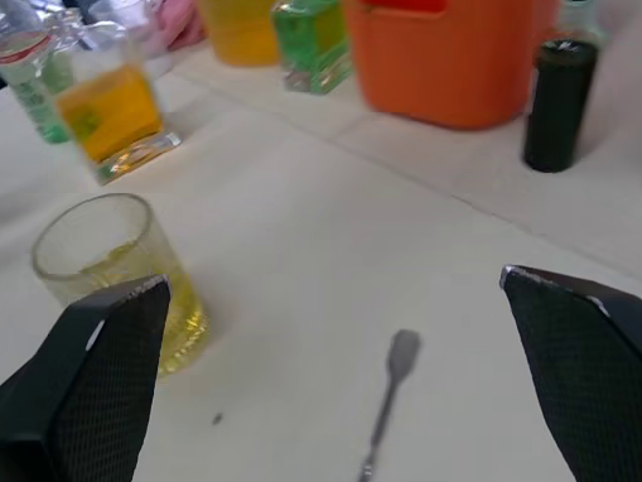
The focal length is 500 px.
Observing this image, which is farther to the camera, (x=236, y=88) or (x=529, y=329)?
(x=236, y=88)

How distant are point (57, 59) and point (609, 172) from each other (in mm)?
450

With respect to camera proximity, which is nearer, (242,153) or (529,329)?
(529,329)

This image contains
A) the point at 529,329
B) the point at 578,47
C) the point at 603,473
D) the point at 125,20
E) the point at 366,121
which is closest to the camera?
the point at 603,473

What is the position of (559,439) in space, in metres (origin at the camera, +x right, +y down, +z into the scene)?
(0.040, 0.034, 0.085)

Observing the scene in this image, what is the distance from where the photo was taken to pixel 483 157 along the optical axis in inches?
15.43

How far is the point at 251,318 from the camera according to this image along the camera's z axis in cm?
31.6

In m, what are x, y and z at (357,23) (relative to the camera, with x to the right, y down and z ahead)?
(0.030, -0.181, 0.416)

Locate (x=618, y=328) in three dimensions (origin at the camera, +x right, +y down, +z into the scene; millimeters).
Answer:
(42, 12, 71)

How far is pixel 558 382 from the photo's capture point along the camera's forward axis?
85mm

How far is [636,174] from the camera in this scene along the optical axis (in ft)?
1.13

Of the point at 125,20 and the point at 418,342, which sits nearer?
the point at 418,342

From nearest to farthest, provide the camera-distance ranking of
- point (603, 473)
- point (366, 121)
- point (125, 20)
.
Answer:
point (603, 473), point (366, 121), point (125, 20)

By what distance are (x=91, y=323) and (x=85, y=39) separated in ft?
1.45

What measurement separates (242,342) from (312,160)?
0.19 meters

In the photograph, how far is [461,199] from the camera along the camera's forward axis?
363mm

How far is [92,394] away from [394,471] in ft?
0.67

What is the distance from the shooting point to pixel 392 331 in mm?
291

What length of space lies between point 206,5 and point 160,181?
260 millimetres

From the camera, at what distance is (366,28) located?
41.3 centimetres

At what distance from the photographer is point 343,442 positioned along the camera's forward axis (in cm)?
24.9

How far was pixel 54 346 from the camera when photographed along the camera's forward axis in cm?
6.5

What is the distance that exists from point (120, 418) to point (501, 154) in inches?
14.66
